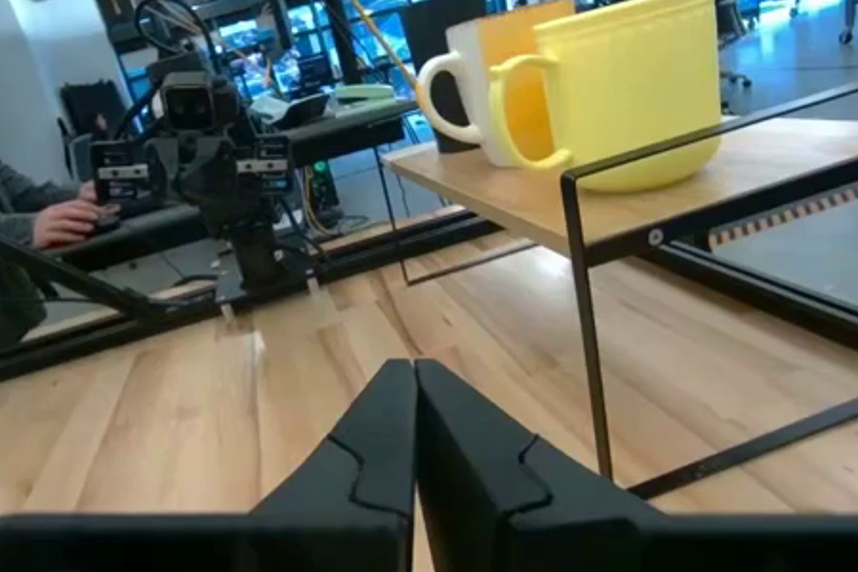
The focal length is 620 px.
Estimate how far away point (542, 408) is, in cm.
42.3
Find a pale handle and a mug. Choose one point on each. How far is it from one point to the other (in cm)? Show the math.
Pale handle: at (500, 73), depth ≈ 31.3 cm
Mug: at (626, 60), depth ≈ 29.2 cm
Gap across the image ≈ 5.5 cm
Depth gap = 31.3 - 29.2 = 2.1 cm
Distance = sqrt(gap across the image^2 + depth gap^2) = sqrt(5.5^2 + 2.1^2) = 5.9 cm
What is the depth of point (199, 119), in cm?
58.3
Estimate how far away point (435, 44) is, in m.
0.53
